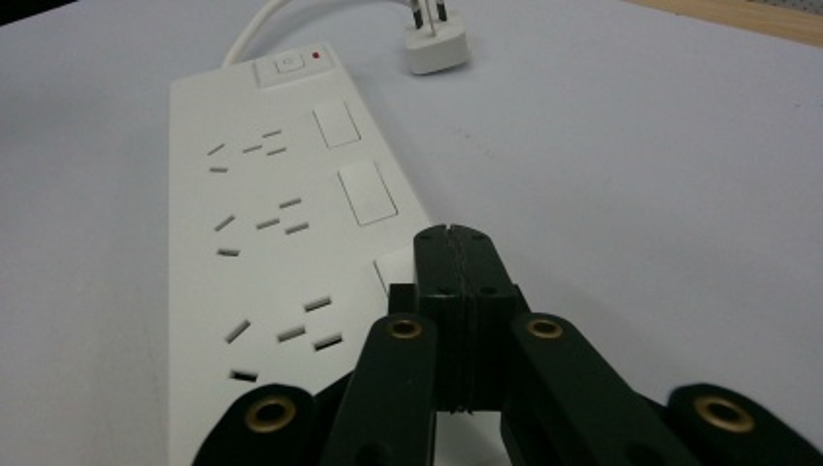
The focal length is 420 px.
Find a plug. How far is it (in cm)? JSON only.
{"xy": [435, 37], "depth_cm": 22.7}
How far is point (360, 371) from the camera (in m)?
0.061
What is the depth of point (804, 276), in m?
0.140
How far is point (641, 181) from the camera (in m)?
0.174
